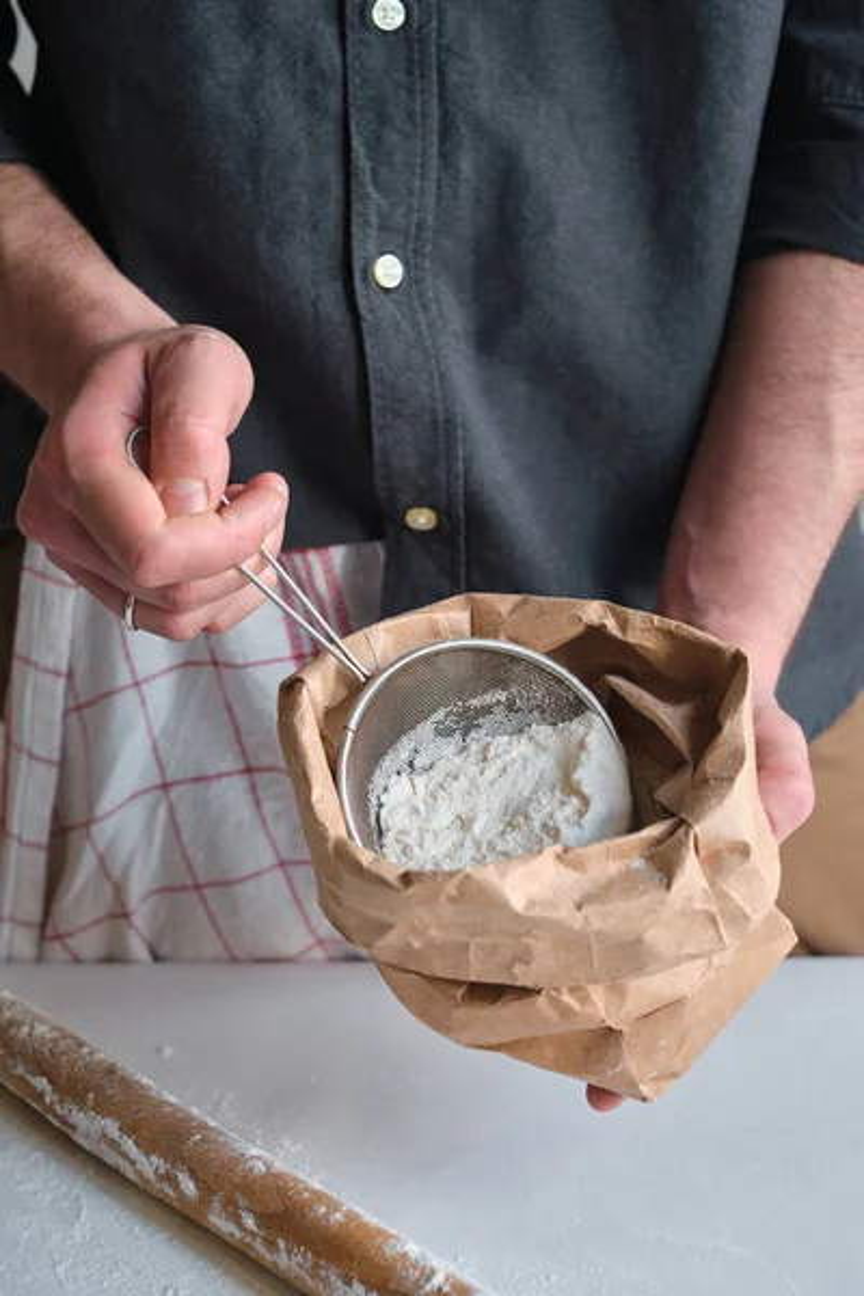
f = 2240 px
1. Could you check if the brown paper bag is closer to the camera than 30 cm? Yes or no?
no
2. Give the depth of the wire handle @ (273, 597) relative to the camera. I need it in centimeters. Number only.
64.3
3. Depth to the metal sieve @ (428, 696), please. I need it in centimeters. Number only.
68.2
